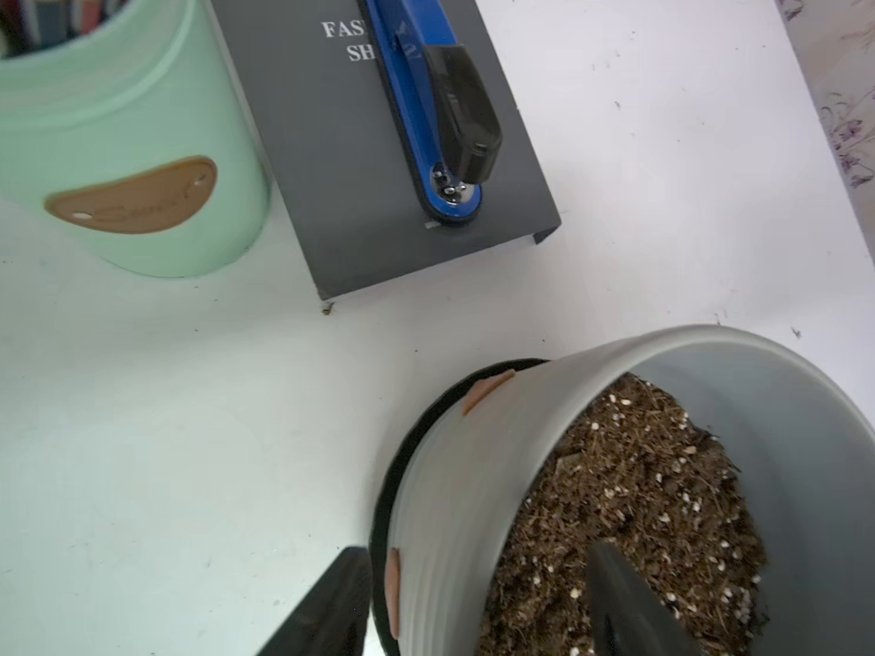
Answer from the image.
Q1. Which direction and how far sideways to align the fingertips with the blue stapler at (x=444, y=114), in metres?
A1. 0.019 meters to the left

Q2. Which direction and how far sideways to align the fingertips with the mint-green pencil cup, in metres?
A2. 0.117 meters to the left

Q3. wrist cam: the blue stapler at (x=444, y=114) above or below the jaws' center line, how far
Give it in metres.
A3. 0.094 meters up

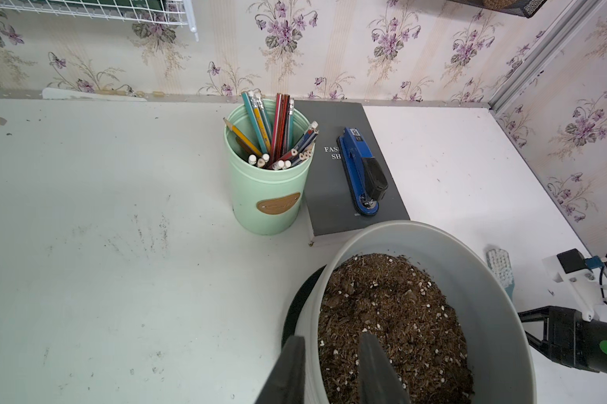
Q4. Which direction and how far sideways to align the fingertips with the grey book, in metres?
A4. 0.005 meters to the right

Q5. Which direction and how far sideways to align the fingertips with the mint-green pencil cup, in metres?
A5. 0.078 meters to the left

